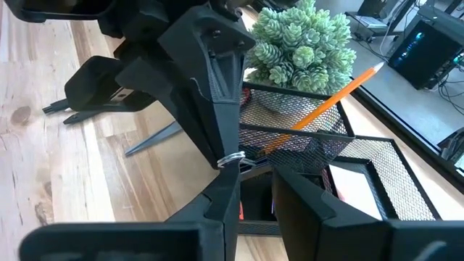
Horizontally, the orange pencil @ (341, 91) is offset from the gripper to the right.
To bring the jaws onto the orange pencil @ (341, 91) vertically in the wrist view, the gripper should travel 15 millimeters up.
